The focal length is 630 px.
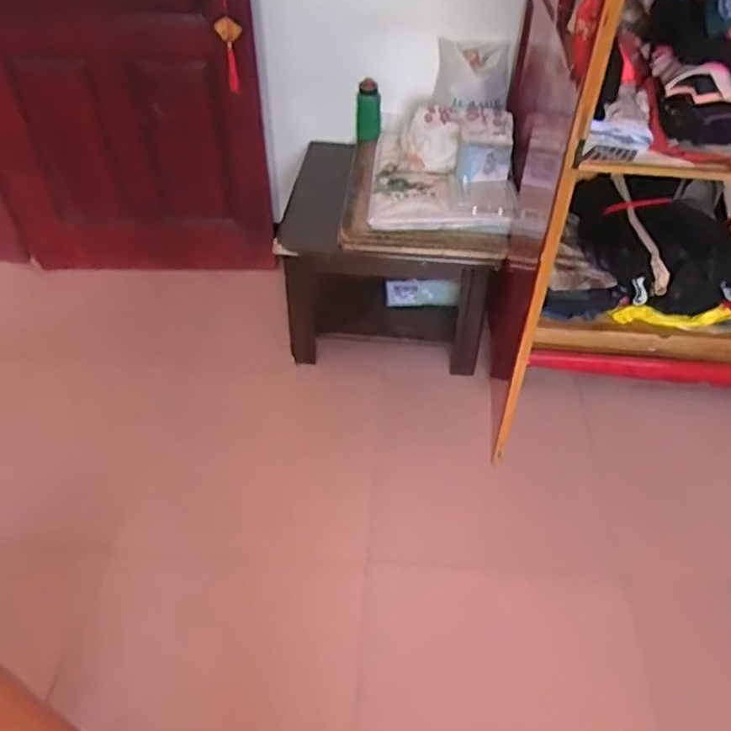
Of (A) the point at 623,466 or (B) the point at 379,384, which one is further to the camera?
(B) the point at 379,384

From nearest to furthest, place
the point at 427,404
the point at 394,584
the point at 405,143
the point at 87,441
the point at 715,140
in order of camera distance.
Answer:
1. the point at 715,140
2. the point at 394,584
3. the point at 405,143
4. the point at 427,404
5. the point at 87,441

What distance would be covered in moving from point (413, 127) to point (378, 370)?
74.5 cm

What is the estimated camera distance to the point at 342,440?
2.08 m

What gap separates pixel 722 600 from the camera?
1610 millimetres

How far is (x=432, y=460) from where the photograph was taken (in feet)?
6.02

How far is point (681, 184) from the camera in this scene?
166.3cm

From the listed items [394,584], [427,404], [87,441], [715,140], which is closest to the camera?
[715,140]

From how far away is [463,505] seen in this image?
1.70 m

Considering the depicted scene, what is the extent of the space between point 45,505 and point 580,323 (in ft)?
5.62

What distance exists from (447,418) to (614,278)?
2.061ft

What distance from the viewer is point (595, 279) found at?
1621 millimetres

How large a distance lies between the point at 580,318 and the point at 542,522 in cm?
57.2

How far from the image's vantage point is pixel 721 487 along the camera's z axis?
176.1 centimetres

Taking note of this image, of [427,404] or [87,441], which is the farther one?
[87,441]

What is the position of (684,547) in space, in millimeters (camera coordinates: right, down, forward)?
(864, 490, 1682)

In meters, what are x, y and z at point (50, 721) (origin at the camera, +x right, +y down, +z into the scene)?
(-0.151, 0.171, 0.327)

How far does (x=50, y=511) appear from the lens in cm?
203.6

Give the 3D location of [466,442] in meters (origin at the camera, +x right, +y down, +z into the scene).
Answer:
(0.296, 0.223, 1.831)

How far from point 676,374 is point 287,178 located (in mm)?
1324

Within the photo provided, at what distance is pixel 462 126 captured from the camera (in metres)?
1.61

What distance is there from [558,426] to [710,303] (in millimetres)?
541

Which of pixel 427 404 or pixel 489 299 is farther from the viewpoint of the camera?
pixel 427 404
